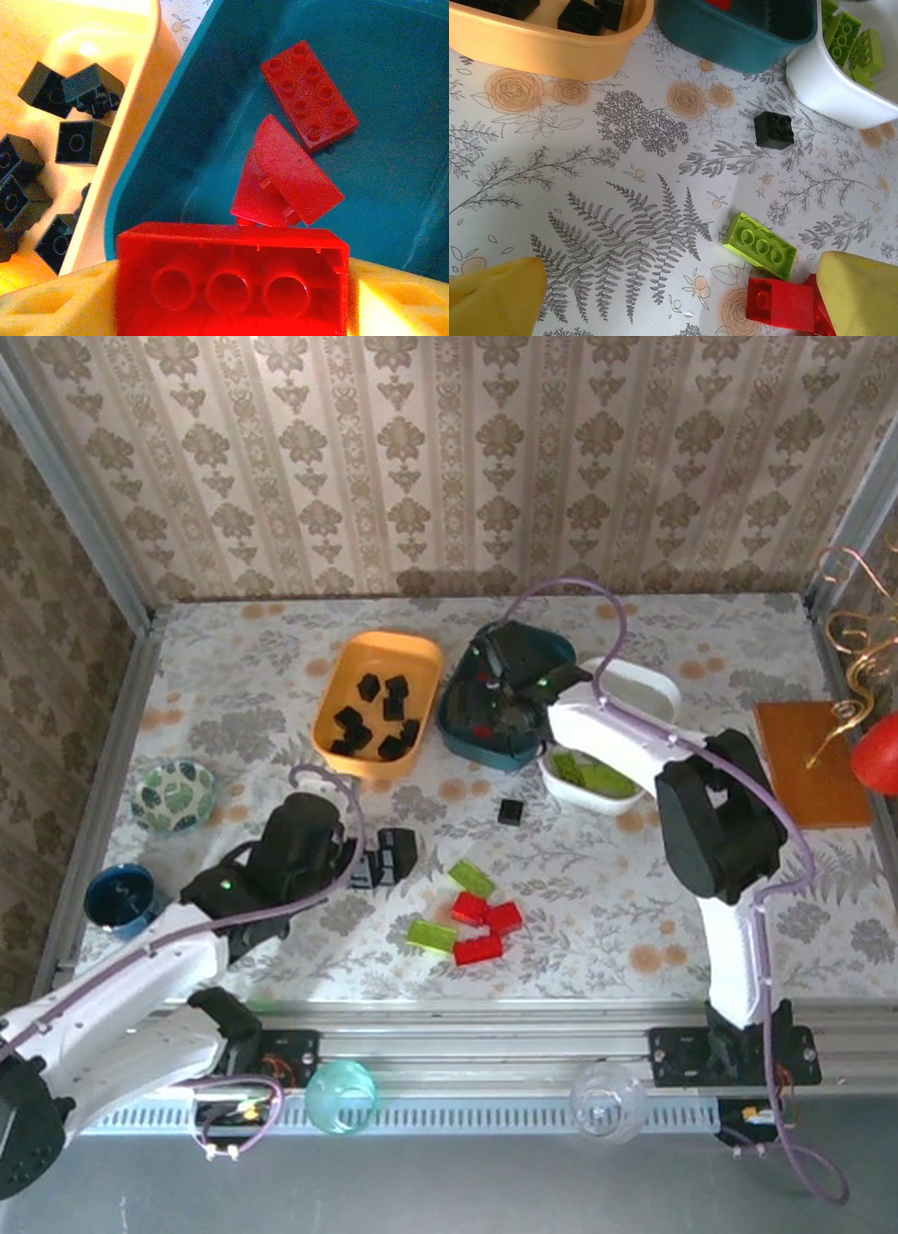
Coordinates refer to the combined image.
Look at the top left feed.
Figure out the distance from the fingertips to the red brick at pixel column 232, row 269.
1.1 inches
